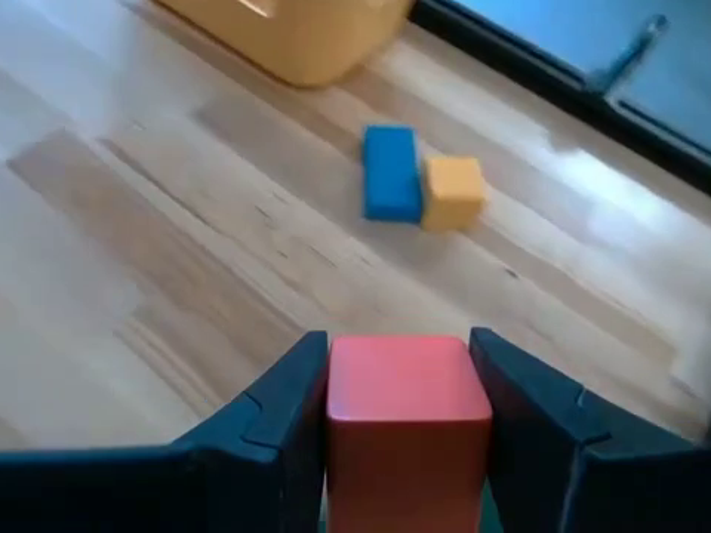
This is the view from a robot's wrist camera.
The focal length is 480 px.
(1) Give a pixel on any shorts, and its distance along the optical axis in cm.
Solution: I can't find the shorts in this picture.
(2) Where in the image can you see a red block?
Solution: (405, 403)
